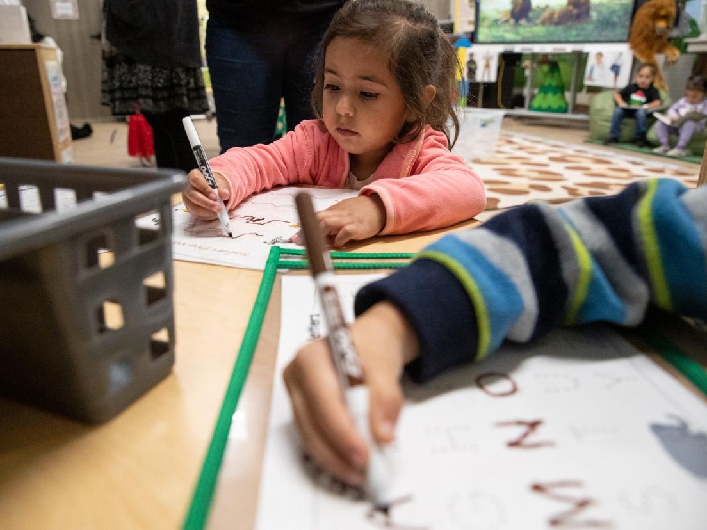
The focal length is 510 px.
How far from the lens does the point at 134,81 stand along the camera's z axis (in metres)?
1.74

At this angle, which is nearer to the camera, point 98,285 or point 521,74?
point 98,285

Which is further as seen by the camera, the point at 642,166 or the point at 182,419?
the point at 642,166

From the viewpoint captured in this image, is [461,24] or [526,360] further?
[461,24]

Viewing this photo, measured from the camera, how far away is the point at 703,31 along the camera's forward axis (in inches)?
108

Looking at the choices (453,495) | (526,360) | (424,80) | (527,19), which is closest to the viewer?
(453,495)

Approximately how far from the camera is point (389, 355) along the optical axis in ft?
0.88

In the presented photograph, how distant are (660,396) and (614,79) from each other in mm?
3560

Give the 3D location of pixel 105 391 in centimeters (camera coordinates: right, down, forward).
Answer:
(-12, 6, 25)

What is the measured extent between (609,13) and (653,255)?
3.69 metres

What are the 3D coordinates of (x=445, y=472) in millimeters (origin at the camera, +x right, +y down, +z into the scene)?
(41, 93, 230)

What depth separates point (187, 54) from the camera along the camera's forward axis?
169cm

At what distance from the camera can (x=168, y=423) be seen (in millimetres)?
257

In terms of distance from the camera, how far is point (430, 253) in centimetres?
32

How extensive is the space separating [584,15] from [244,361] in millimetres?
3909

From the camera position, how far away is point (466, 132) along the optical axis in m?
2.33

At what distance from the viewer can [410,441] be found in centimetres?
25

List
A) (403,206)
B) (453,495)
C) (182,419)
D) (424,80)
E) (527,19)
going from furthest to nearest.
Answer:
(527,19), (424,80), (403,206), (182,419), (453,495)

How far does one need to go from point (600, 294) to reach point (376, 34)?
0.55m

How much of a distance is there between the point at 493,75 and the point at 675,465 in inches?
156

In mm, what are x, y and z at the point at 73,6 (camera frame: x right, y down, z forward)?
(-2018, -1861, 3600)

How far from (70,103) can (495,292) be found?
14.3 feet

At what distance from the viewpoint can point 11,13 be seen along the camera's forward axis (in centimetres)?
166
